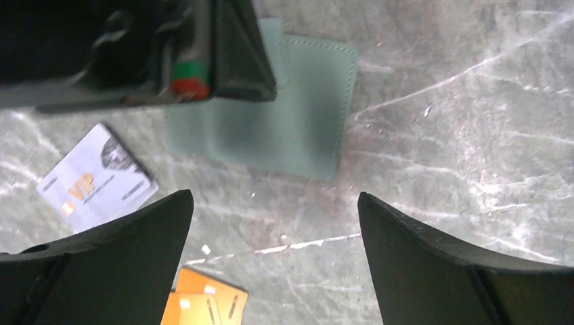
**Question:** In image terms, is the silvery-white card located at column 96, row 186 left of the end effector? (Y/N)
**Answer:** Y

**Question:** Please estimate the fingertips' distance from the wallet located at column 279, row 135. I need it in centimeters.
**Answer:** 4.7 cm

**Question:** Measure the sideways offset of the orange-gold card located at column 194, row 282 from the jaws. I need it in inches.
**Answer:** 2.6 in to the left

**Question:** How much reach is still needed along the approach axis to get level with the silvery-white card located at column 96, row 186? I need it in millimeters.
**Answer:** 39 mm

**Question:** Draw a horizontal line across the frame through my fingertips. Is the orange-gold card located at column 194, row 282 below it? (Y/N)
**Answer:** Y

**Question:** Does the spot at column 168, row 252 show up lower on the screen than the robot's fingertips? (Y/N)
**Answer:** Y

